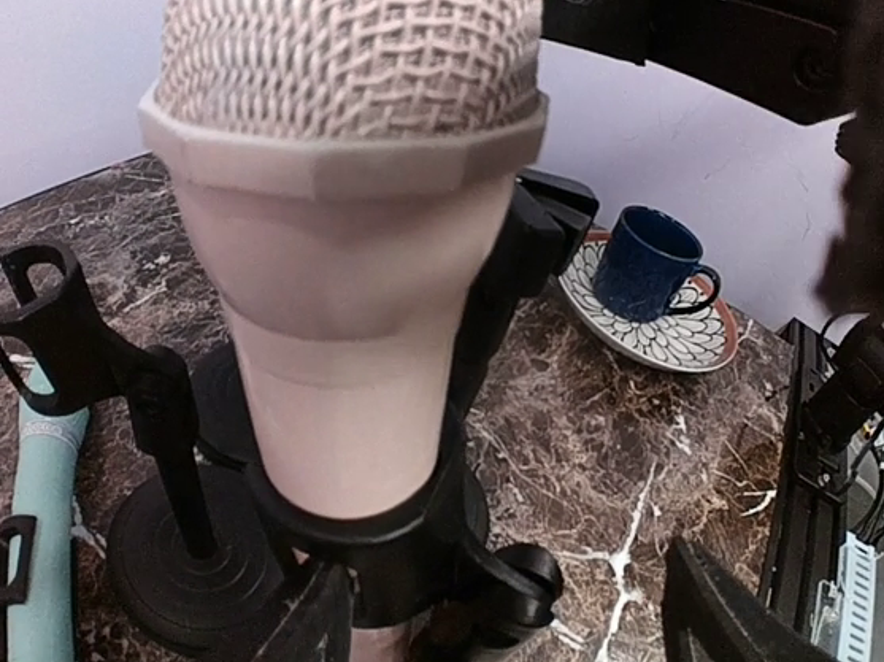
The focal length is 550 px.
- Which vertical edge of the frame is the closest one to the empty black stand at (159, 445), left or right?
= left
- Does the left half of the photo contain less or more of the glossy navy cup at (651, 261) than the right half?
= less
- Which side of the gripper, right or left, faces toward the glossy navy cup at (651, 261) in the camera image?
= right
